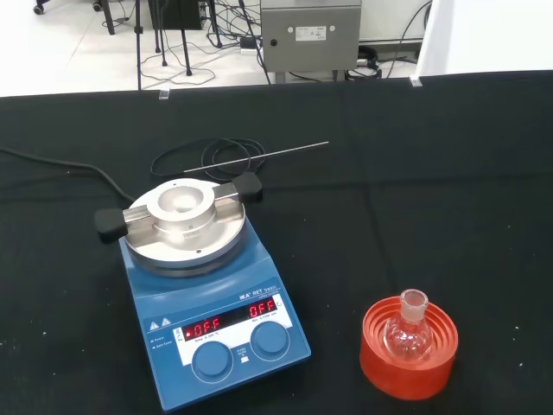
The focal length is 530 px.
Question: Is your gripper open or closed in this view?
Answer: Can't tell; no gripper is visible.

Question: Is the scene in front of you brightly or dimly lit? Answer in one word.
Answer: Brightly

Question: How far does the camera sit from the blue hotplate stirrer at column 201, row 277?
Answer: 588 mm.

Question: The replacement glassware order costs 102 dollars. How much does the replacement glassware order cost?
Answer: The replacement glassware order costs 102 dollars.

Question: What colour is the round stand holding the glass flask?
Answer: The stand is red-orange.

